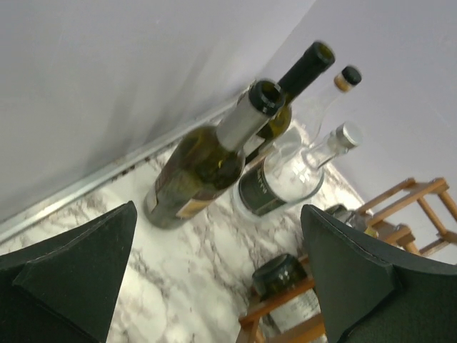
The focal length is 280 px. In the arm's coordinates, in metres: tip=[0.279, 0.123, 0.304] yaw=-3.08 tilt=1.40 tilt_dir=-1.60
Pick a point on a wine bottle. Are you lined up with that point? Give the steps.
Wine bottle: pixel (205, 164)
Spot straight below the gripper: (123, 280)
Error right in the image: about 0.030 m
Error up in the image: about 0.085 m
Image right, in the arm's axes = (cos(yaw), sin(yaw)) = (cos(-3.08), sin(-3.08)) = (-0.998, -0.062)
Image up, in the arm's axes = (-sin(yaw), cos(yaw)) = (0.062, -0.998)
Move = error right * image right + error up * image up = 0.030 * (-0.998, -0.062) + 0.085 * (0.062, -0.998) = (-0.025, -0.087) m
Goal = tip + move = (0.279, 0.123) + (-0.025, -0.087) = (0.254, 0.036) m
Length of the move = sqrt((-0.025)^2 + (-0.087)^2) = 0.091 m
Lined up (within 0.02 m)? 0.091 >= 0.02, so no
